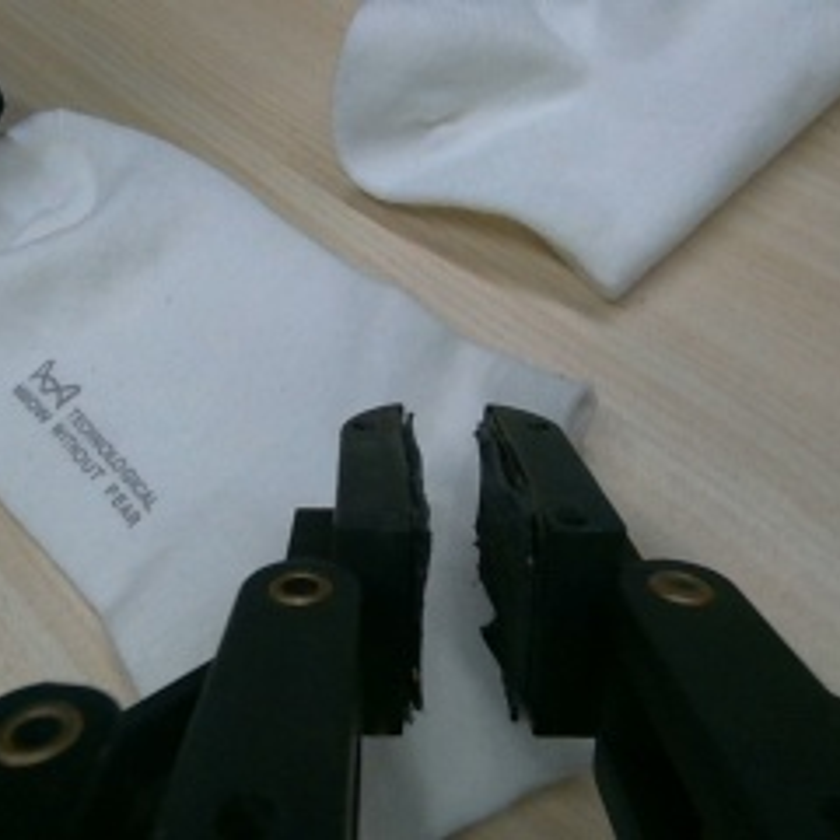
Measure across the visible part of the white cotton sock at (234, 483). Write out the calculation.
Actual size ~ 8.6 cm
Edges: (129, 663), (358, 274)
Apparent size = sqrt((358 - 129)**2 + (663 - 274)**2) = 451 px
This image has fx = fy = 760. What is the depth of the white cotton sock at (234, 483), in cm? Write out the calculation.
Depth = focal length * actual size / apparent size = 760 * 8.6 / 451 = 14.5 cm
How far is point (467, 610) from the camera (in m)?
0.123
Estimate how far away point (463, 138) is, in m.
0.162
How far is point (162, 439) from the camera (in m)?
0.147
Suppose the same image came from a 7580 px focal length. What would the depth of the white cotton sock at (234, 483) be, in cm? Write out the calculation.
Depth = focal length * actual size / apparent size = 7580 * 8.6 / 451 = 144.5 cm
